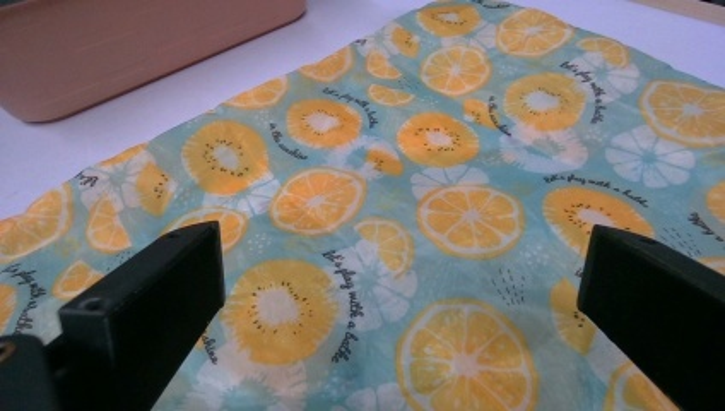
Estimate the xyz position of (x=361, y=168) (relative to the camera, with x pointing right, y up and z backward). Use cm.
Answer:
(0.0, 2.1, -21.6)

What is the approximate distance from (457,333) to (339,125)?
0.145 m

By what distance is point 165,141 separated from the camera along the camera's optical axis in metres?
0.230

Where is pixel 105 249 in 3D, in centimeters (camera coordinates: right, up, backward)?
(-13.3, -2.3, -19.2)

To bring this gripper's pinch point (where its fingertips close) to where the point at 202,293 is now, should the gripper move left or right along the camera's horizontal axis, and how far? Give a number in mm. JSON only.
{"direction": "left", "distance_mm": 45}

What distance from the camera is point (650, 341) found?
2.82 inches

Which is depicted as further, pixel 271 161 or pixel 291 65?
pixel 291 65

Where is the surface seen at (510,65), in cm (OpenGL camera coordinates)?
(10.2, 9.6, -25.5)

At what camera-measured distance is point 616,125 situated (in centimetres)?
21.5

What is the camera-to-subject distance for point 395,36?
0.938 feet

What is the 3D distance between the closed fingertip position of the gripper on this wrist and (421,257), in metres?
0.070

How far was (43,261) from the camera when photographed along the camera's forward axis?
0.610 ft

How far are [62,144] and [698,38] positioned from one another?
45.5 centimetres

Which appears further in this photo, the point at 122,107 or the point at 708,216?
the point at 122,107

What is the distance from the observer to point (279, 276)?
175 millimetres

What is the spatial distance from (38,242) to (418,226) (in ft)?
0.647

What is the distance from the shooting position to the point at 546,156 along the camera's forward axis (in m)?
0.209

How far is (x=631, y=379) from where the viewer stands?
0.449 feet

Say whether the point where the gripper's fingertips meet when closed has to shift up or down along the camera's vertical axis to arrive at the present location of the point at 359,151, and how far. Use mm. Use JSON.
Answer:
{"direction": "up", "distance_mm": 39}

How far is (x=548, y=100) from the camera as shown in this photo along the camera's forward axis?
0.765 feet

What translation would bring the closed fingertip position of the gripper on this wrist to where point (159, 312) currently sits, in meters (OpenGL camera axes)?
(-0.046, -0.013, 0.045)

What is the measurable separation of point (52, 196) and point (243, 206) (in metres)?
0.107

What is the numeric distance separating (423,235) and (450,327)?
0.047 metres

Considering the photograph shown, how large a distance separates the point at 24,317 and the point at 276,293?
0.113m

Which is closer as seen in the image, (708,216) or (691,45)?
(708,216)
